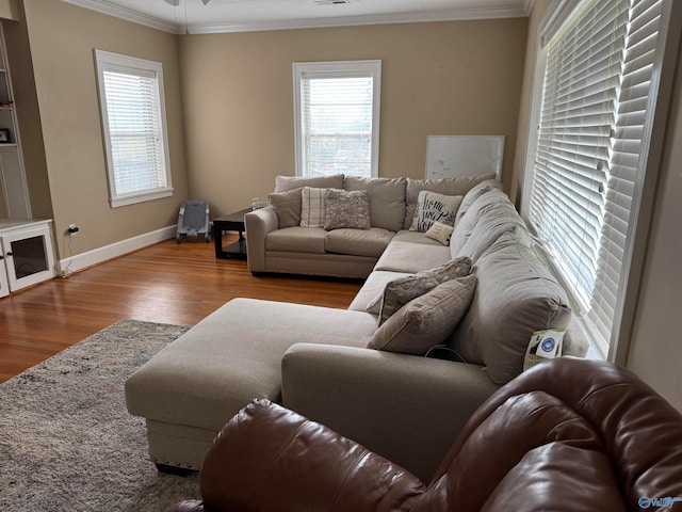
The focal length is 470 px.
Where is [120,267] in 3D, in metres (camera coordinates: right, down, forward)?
(-2.19, 0.11, 4.73)

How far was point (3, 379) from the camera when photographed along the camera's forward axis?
2588 mm

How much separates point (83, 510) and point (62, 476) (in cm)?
24

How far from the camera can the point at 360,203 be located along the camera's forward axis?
14.7 ft

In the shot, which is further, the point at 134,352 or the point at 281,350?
the point at 134,352

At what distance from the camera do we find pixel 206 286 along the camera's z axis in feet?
13.7

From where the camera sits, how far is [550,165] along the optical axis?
2.92 metres

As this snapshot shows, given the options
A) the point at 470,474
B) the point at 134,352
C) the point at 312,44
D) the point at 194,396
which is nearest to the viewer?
the point at 470,474

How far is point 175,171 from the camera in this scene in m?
5.91

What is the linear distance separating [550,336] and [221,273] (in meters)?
3.63

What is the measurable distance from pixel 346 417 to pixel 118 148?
177 inches

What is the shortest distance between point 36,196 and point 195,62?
8.42 feet

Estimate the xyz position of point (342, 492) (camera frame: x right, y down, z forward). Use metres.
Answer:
(0.00, 0.56, 1.12)

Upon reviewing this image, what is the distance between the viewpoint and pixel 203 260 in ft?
16.3

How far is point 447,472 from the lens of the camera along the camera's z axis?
1005mm

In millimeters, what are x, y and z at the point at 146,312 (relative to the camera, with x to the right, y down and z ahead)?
(-1458, 419, 3555)

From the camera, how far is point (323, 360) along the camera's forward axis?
162cm

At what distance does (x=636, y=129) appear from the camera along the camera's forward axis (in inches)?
54.1

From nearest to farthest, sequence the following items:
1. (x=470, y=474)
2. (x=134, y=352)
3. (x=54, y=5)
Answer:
(x=470, y=474) < (x=134, y=352) < (x=54, y=5)

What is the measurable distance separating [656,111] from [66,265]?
470cm

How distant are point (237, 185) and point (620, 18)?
4.92 metres

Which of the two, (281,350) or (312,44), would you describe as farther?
(312,44)

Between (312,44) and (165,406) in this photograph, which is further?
(312,44)
